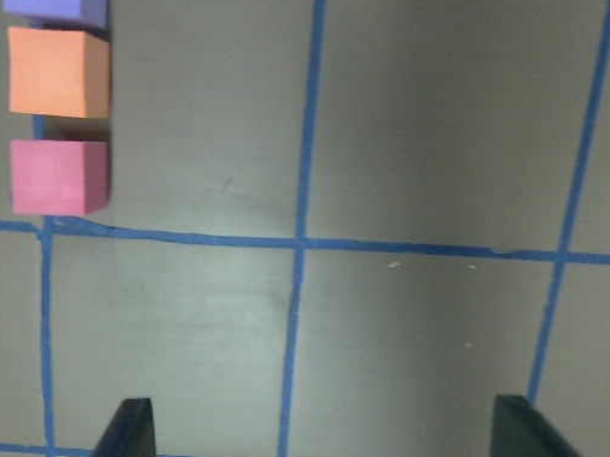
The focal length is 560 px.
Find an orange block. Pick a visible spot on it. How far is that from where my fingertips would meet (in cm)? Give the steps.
Where the fingertips would meet: pixel (322, 407), depth ≈ 15.9 cm
Orange block: pixel (59, 67), depth ≈ 41.0 cm
Ahead = object depth - fingertip depth = 41.0 - 15.9 = 25.1 cm
Right of the fingertips ≈ -17.4 cm
Down from the fingertips ≈ -18.7 cm
Total distance = √(ahead² + right² + down²) = √(25.1² + (-17.4)² + (-18.7)²) = 35.8 cm
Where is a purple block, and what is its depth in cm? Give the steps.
Pixel: (75, 5)
Edges: (4, 6), (106, 6)
Size in the image = 106 - 4 = 102 px
Physical size ≈ 7.4 cm
Distance from the camera = focal length · physical size / size in the image = 560 · 7.4 / 102 = 40.6 cm
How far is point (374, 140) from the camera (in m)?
0.476
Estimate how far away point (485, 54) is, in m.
0.455
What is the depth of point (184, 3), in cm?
44.9
